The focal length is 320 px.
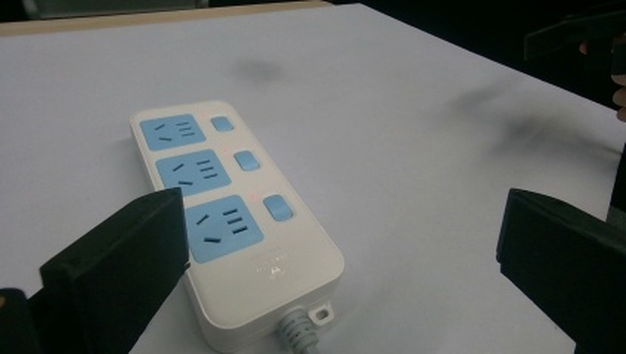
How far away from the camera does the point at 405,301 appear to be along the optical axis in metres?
0.18

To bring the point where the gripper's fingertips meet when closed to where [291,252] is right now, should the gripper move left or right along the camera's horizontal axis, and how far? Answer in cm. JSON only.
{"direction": "left", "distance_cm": 2.0}

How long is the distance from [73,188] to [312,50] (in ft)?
1.05

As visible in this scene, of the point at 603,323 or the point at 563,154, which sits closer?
the point at 603,323

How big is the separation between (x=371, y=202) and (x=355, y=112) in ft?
0.41

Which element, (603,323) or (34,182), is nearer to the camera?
(603,323)

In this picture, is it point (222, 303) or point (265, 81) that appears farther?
point (265, 81)

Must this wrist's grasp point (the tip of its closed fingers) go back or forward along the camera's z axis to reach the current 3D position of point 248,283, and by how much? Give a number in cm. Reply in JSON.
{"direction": "forward", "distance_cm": 2.9}

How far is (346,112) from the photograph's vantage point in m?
0.32

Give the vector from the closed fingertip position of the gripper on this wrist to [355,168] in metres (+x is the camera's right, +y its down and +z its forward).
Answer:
(0.024, -0.014, 0.147)

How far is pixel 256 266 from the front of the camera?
5.90 inches

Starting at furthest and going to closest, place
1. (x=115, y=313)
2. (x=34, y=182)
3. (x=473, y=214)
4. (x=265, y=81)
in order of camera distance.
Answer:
1. (x=265, y=81)
2. (x=473, y=214)
3. (x=34, y=182)
4. (x=115, y=313)

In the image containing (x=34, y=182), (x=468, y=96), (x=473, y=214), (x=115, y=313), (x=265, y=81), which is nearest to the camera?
(x=115, y=313)

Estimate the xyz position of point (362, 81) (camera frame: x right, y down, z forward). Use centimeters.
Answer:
(5.9, -11.4, 38.2)

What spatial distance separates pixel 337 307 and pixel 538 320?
121 mm

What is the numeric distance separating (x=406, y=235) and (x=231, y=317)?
132 mm

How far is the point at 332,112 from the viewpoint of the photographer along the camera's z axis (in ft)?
1.04

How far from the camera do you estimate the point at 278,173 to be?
0.20 m

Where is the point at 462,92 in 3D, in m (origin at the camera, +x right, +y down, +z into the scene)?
(0.193, -0.110, 0.413)

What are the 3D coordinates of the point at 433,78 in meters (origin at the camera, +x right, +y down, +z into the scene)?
(0.161, -0.132, 0.428)

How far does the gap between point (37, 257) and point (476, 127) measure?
382 mm

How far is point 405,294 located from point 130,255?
160 millimetres

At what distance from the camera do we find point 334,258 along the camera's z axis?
16.0 cm

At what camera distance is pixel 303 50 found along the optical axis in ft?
1.36

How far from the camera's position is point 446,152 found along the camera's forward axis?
0.30m

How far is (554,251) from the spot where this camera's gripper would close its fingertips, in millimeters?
62

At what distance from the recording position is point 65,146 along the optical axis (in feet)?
0.73
